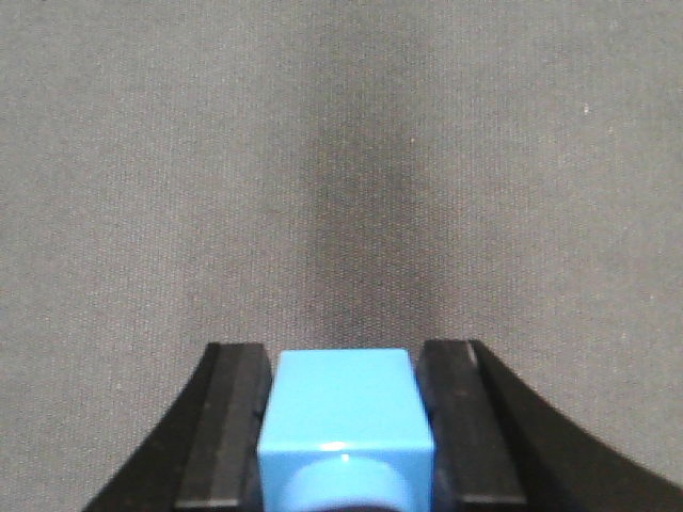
1. what is distance of the blue block near <345, 416> to the camera
~8.7 centimeters
2. How far off is the blue block near <345, 416> from pixel <255, 290>?
~17.8 centimeters
3. Compute the depth of pixel <383, 170> in camera coordinates.
~26.6 centimeters
